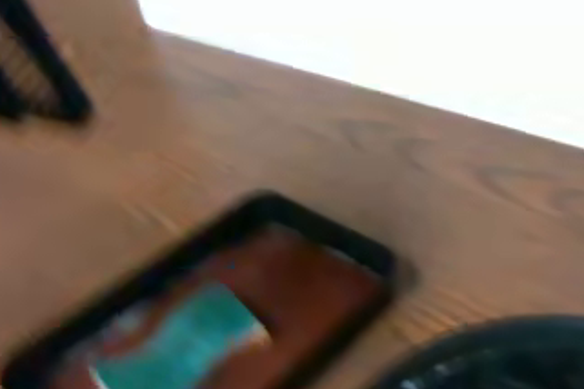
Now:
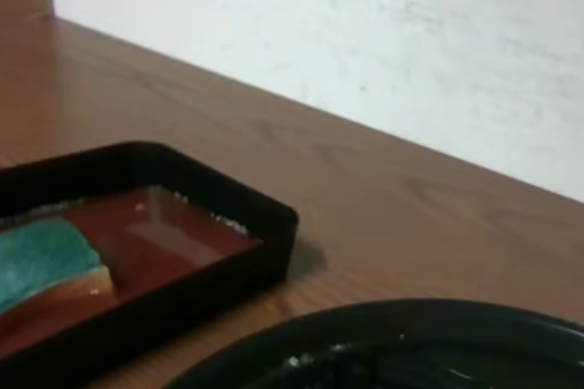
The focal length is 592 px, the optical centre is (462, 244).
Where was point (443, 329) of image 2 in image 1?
[521, 341]
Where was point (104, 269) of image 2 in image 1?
[259, 324]
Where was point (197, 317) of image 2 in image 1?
[333, 353]
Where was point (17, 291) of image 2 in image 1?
[210, 354]
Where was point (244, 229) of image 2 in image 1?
[351, 259]
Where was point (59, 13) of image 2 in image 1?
[149, 24]
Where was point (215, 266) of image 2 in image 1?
[340, 318]
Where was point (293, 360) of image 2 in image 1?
[409, 386]
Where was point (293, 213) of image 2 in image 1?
[393, 253]
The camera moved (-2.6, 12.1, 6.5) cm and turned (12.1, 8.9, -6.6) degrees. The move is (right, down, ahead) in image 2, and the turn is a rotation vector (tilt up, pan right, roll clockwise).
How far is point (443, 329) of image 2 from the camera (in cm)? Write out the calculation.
Match in image 1: (521, 341)
Lens distortion: small
With the camera's turn undone = (521, 341) rotated by (-12.1, -8.9, 6.6) degrees = (410, 477)
Parallax in y = 477 - 329 = 148 px
Pixels from centre = 477 - 244 = 233 px
Depth = (focal length * move down - pixels from centre * move ahead) / parallax = (592 * 12.1 - 233 * 6.5) / 148 = (7163.2 - 1514.5) / 148 = 5648.7 / 148 = 38.2 cm
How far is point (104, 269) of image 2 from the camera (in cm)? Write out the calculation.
Match in image 1: (259, 324)
Lens distortion: small
With the camera's turn undone = (259, 324) rotated by (-12.1, -8.9, 6.6) degrees = (119, 435)
Parallax in y = 435 - 269 = 166 px
Pixels from centre = 435 - 244 = 191 px
Depth = (focal length * move down - pixels from centre * move ahead) / parallax = (592 * 12.1 - 191 * 6.5) / 166 = (7163.2 - 1241.5) / 166 = 5921.7 / 166 = 35.7 cm
